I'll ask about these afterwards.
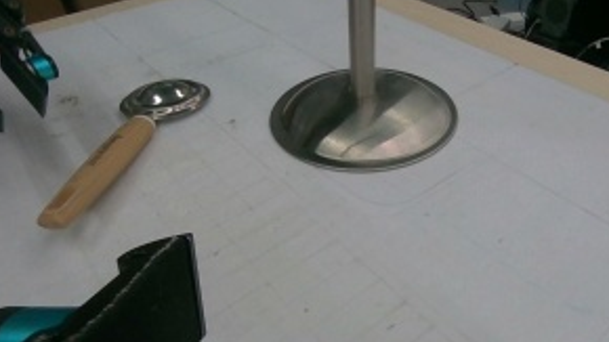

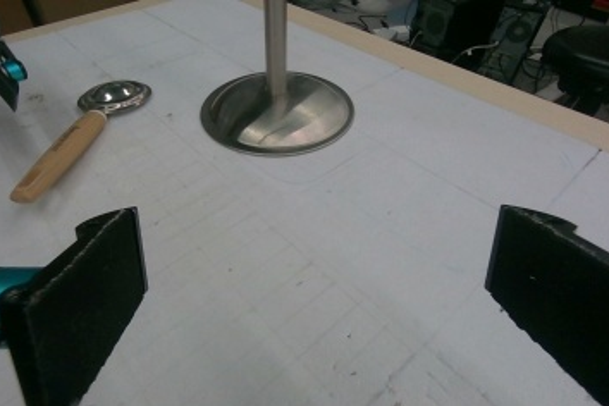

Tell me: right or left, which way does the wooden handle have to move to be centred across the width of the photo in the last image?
right
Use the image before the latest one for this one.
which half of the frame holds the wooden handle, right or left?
left
